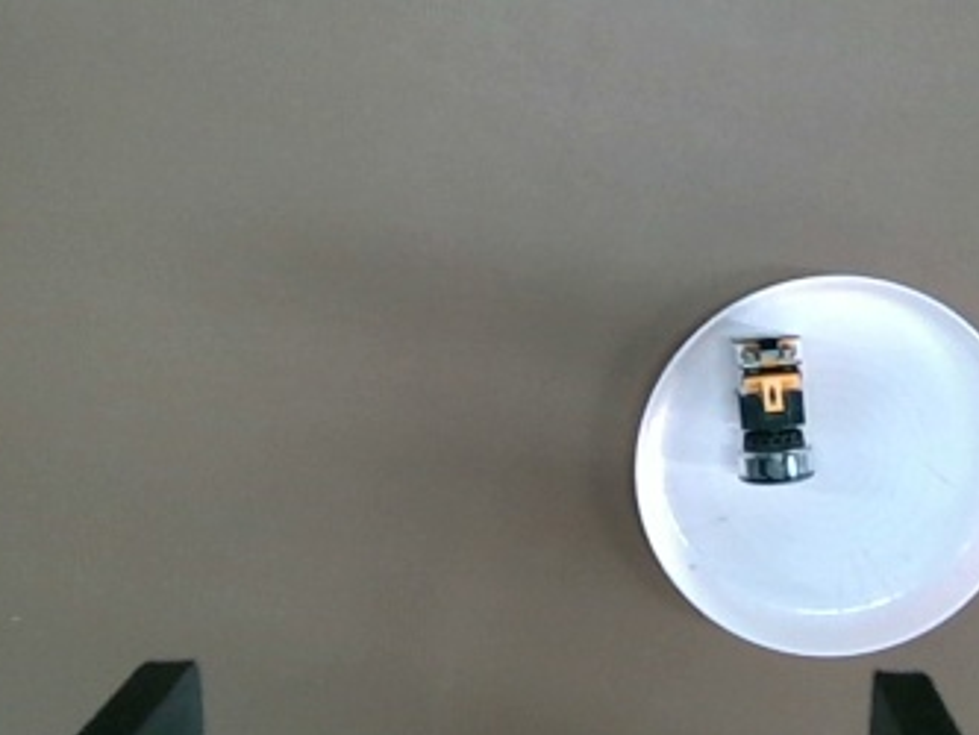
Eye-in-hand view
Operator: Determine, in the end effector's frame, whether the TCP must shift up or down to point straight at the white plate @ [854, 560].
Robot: down
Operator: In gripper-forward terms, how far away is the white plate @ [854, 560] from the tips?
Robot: 378 mm
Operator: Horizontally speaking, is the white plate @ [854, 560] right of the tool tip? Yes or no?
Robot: yes
